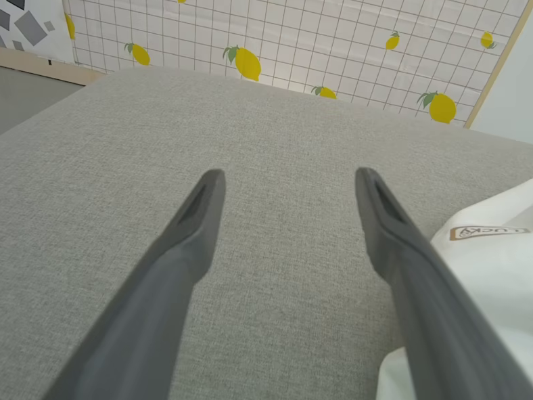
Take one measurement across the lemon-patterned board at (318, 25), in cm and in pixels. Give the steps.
True size ≈ 126.3 cm
Endpoints: (68, 25), (519, 25)
Size in the image = 519 - 68 = 451 px
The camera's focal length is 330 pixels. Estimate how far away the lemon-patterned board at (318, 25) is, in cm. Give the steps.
Distance = focal length × true size / size in the image = 330 × 126.3 / 451 = 92.4 cm
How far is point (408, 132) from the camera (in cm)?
41.2
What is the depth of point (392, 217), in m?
0.087
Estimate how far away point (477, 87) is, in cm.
91.0
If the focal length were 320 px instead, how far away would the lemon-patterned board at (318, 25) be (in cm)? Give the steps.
Distance = focal length × true size / size in the image = 320 × 126.3 / 451 = 89.6 cm
